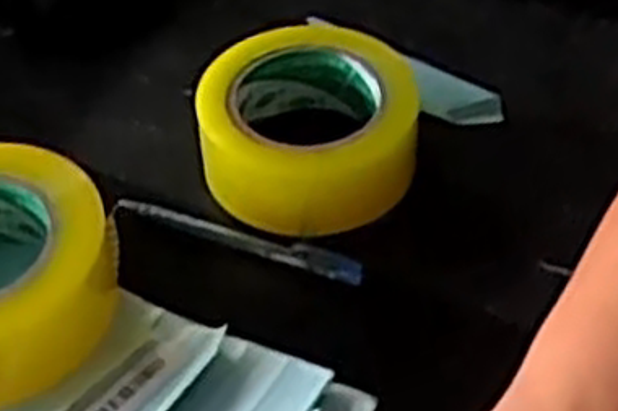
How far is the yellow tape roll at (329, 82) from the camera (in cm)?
61.9
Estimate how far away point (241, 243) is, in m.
0.57
